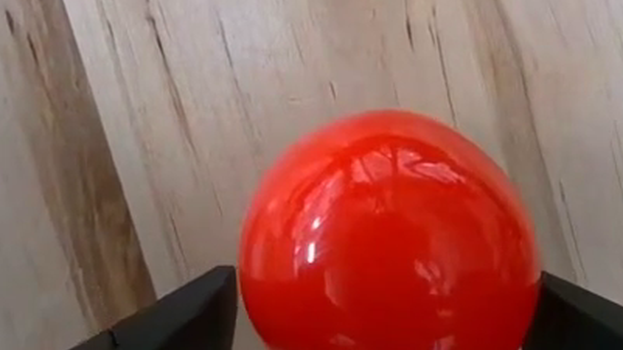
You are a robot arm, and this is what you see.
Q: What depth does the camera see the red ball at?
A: 7.8 cm
